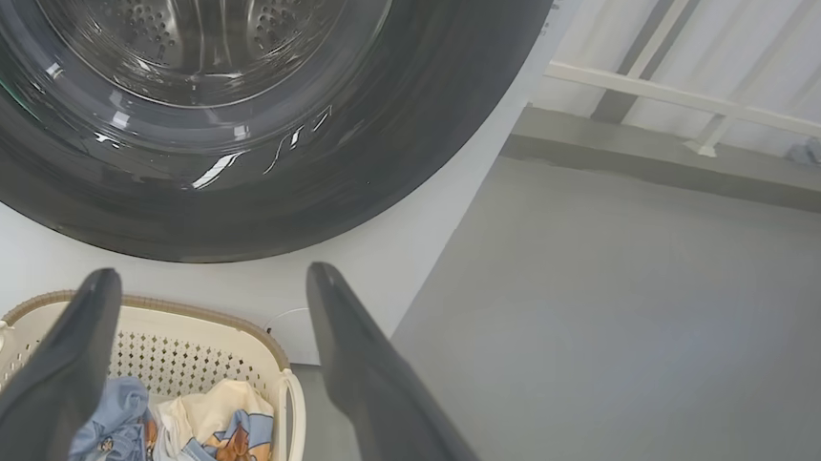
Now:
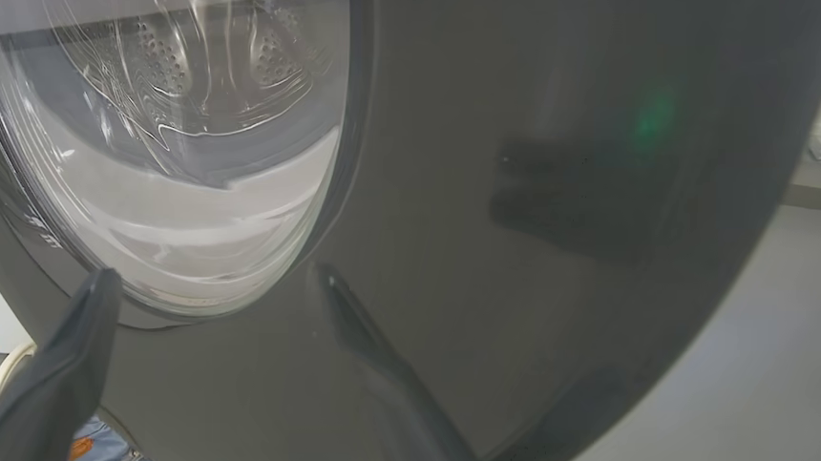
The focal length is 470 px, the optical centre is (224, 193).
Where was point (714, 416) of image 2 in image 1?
[708, 421]
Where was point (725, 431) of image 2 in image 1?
[718, 437]
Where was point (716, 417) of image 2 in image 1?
[710, 422]
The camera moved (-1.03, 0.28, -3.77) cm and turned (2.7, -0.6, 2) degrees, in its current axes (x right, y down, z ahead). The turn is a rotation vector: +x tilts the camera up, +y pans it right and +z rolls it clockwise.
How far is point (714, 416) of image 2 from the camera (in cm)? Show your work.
Match in image 1: (708, 421)
Lens distortion: too large to triangulate
Depth by eye ~ 62.5 cm
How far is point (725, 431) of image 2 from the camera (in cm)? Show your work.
Match in image 1: (718, 437)
Lens distortion: too large to triangulate
Depth by eye ~ 60.6 cm
